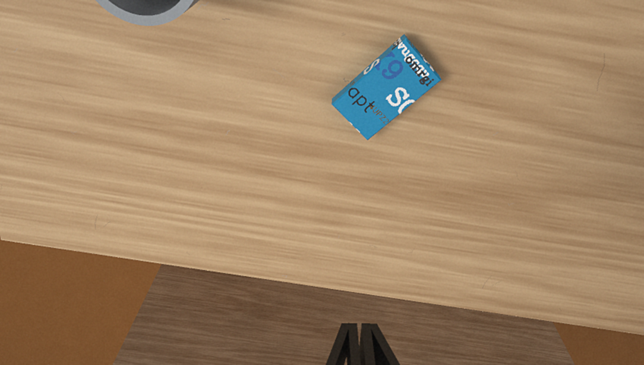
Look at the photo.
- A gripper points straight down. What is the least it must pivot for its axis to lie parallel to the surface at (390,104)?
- Approx. 90 deg
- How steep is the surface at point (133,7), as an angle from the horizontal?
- Approx. 89 deg
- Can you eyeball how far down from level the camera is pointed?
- Approx. 59 deg
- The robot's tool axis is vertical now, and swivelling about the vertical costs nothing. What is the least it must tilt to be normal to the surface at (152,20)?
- Approx. 0 deg
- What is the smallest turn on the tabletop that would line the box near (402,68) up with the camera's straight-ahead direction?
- Approx. 44 deg
